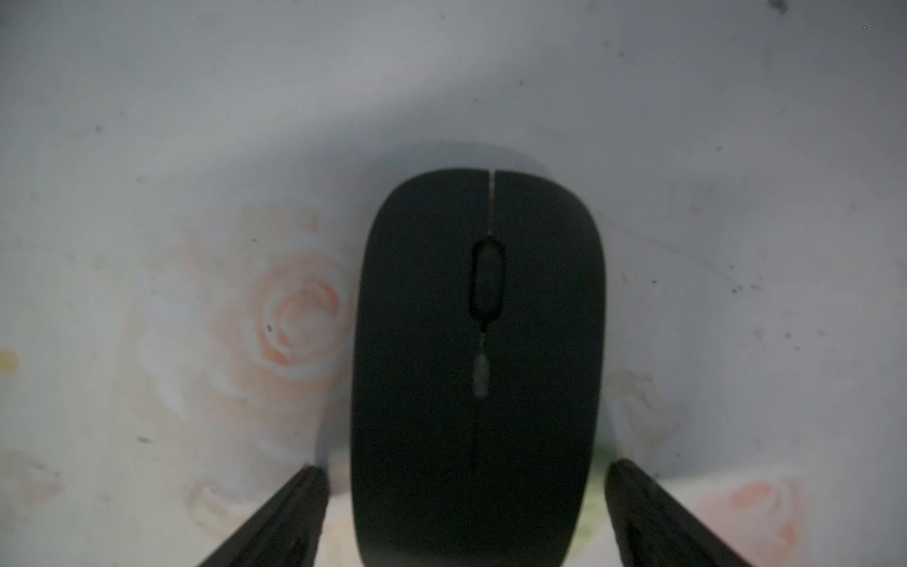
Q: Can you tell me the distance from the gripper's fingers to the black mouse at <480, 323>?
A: 48 mm.
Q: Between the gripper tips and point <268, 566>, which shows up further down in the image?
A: Point <268, 566>.
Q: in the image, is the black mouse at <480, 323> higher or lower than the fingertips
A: Higher.
